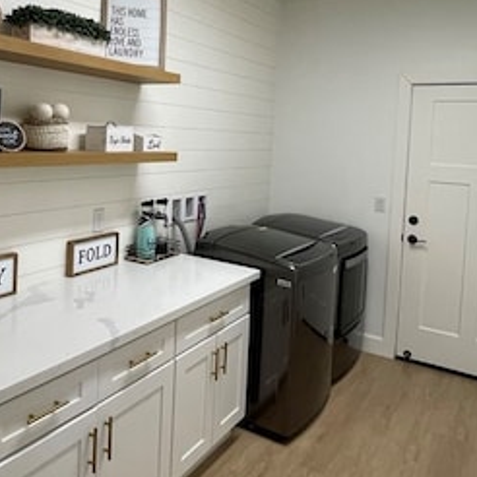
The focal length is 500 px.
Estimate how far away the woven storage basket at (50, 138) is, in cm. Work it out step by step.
Opposite edges: (25, 136), (71, 136)
Actual size ≈ 17.6 cm
Size in the image = 71 − 25 = 46 px
Depth = focal length × actual size ÷ size in the image = 500 × 17.6 ÷ 46 = 191.3 cm
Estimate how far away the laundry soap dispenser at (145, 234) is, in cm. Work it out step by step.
Opposite edges: (147, 213), (144, 260)
Actual size ≈ 24.3 cm
Size in the image = √((147 − 144)² + (260 − 213)²) = 47 px
Depth = focal length × actual size ÷ size in the image = 500 × 24.3 ÷ 47 = 258.5 cm
